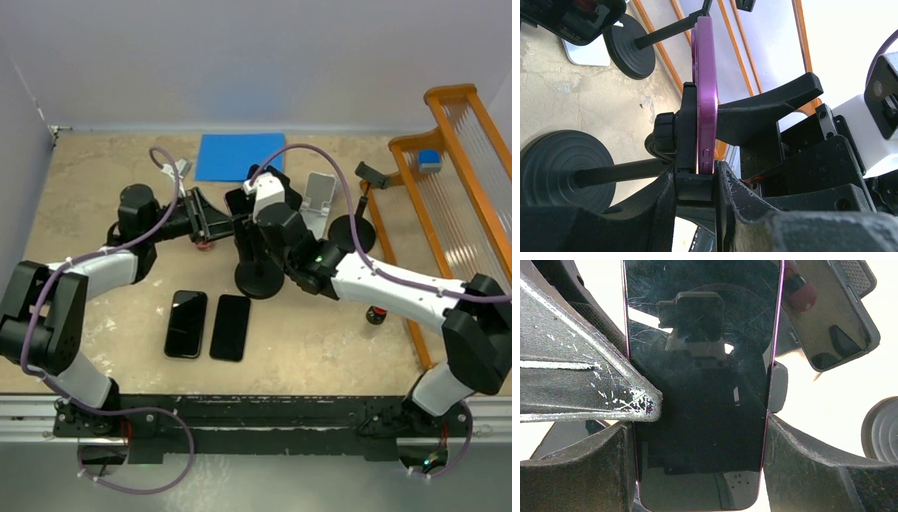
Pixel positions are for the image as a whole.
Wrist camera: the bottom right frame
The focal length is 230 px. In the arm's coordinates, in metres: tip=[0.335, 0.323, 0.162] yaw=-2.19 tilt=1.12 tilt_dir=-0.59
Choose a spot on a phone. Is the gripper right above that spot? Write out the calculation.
Phone: at (702, 391)
Going straight down, the gripper lands at: (701, 412)
Error right in the image ~ 0.003 m
Error up in the image ~ 0.006 m
Image right, in the arm's axes = (cos(yaw), sin(yaw)) = (cos(-2.19), sin(-2.19)) = (-0.580, -0.814)
Image up, in the arm's axes = (-sin(yaw), cos(yaw)) = (0.814, -0.580)
Move = error right * image right + error up * image up = 0.003 * (-0.580, -0.814) + 0.006 * (0.814, -0.580) = (0.003, -0.006) m
Goal = tip + move = (0.335, 0.323) + (0.003, -0.006) = (0.338, 0.317) m
Length of the move = sqrt(0.003**2 + (-0.006)**2) = 0.007 m
Lined up (within 0.02 m)? 0.007 < 0.02, so yes
